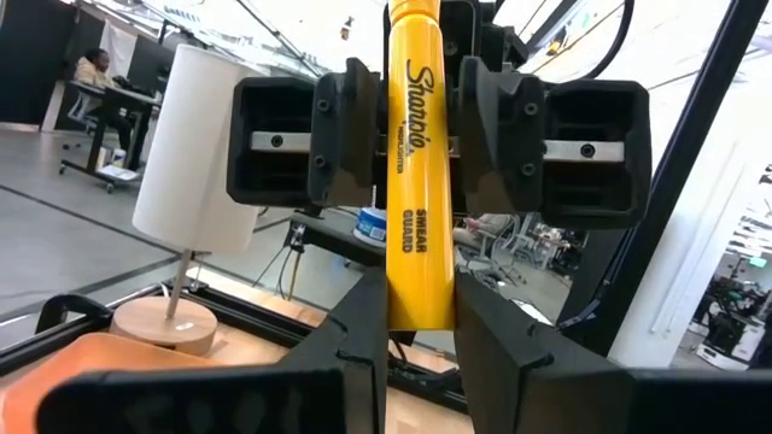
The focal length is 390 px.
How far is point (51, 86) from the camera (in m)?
3.927
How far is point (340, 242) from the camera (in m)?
1.006
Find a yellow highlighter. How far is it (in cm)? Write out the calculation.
Position in the image: (419, 217)
Endpoints: (389, 165), (448, 164)
Apparent span = sqrt((448 - 389)^2 + (165 - 164)^2) = 59 px
Physical span: about 1.7 cm
Distance from the camera = focal length * physical span / apparent span = 390 * 1.7 / 59 = 11.2 cm
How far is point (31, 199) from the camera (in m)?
2.980
